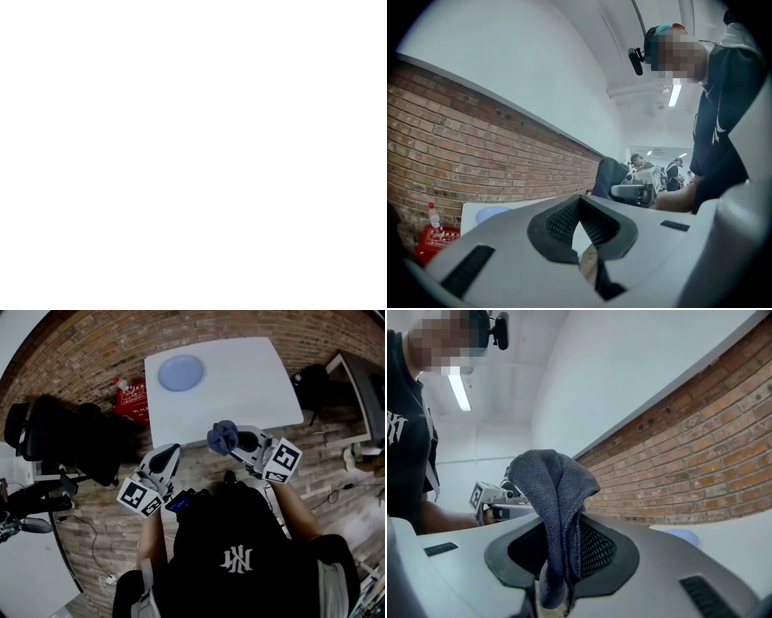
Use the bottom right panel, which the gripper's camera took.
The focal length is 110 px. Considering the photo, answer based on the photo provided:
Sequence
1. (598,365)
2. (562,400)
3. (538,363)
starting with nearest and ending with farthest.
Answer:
(598,365), (562,400), (538,363)

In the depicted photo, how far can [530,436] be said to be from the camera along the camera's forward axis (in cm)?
269.1

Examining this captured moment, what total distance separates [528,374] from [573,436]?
1.588 m

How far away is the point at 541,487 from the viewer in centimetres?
8.0

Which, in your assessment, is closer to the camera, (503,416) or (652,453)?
(652,453)

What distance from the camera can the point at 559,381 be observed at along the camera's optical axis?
118.5cm

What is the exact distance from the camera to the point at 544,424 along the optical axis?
5.894 ft

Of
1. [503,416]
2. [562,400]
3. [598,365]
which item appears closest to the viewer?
[598,365]

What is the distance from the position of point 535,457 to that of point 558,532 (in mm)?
61

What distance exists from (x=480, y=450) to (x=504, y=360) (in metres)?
1.898

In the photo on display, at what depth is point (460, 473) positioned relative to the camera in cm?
162.2

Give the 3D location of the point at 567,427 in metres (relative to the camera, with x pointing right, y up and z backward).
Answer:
(-0.128, 0.394, -1.169)

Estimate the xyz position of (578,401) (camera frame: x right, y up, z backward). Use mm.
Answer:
(0, 563, -943)

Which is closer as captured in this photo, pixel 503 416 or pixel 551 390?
pixel 551 390

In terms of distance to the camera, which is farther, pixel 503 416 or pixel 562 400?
pixel 503 416

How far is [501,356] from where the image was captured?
1.039m

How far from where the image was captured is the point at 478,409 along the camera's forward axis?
5.751ft

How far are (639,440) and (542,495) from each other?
0.768 m

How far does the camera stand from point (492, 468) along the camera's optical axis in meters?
2.035

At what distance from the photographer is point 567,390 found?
107.3 cm

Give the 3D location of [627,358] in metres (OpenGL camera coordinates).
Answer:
(0.299, 0.604, -0.489)

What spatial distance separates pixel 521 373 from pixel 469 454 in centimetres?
200.8

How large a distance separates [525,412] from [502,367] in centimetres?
124.5
